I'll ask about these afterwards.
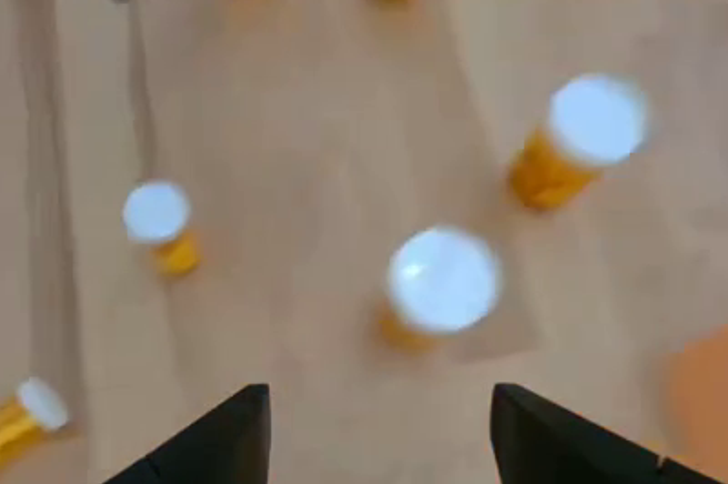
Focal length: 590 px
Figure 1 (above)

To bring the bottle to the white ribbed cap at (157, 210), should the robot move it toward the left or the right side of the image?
right
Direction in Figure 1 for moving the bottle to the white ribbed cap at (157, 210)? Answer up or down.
up
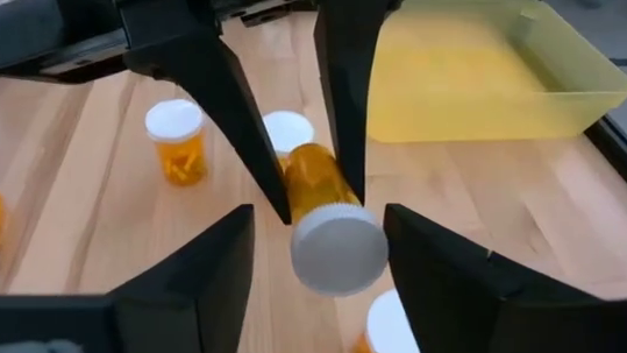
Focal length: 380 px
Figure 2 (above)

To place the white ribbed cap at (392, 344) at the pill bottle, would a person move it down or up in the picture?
up
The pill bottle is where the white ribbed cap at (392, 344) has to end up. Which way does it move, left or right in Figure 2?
left
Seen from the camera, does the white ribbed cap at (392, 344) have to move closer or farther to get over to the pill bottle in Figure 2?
farther
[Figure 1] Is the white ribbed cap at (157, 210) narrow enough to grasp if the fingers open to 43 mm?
yep
